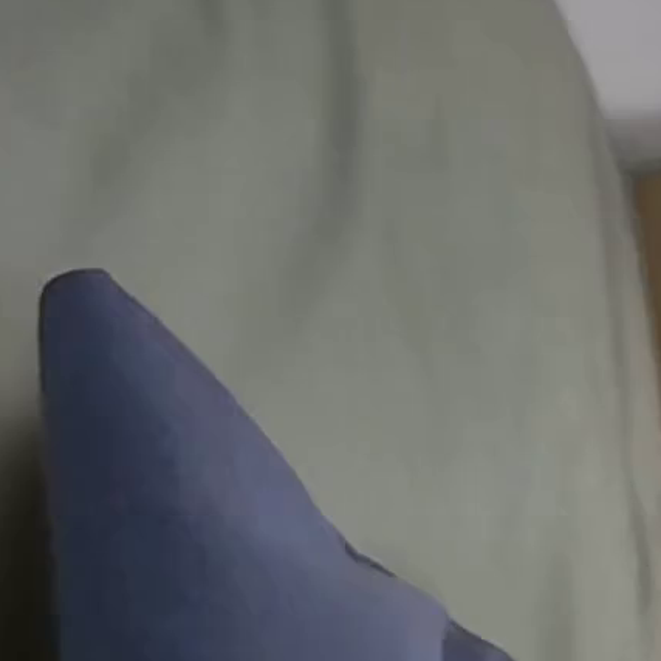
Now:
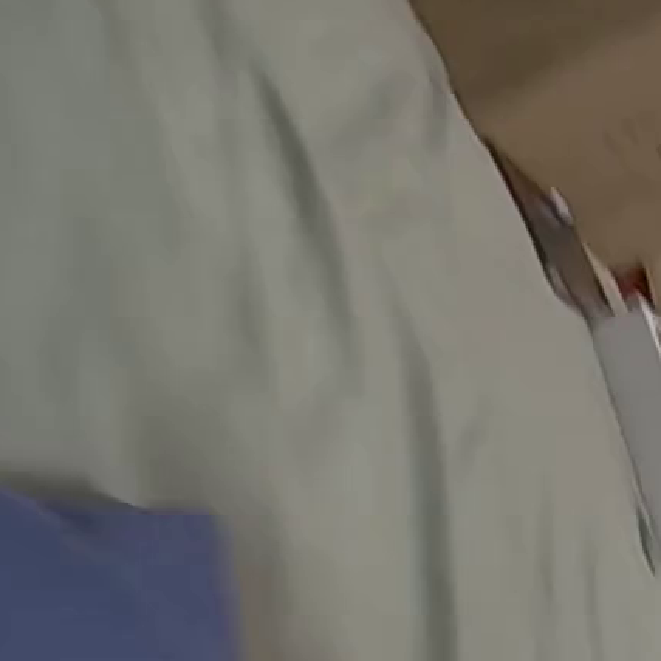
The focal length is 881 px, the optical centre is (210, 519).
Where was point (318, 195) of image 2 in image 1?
[636, 589]
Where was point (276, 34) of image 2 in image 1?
[628, 451]
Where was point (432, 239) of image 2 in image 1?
out of view
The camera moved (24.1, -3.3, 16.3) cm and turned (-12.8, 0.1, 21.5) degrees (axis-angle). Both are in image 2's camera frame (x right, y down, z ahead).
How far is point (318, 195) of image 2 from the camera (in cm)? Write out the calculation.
Match in image 1: (636, 589)
Lens distortion: too large to triangulate
Depth ≈ 44.9 cm
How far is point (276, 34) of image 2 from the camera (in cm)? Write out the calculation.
Match in image 1: (628, 451)
Lens distortion: too large to triangulate
Depth ≈ 49.2 cm
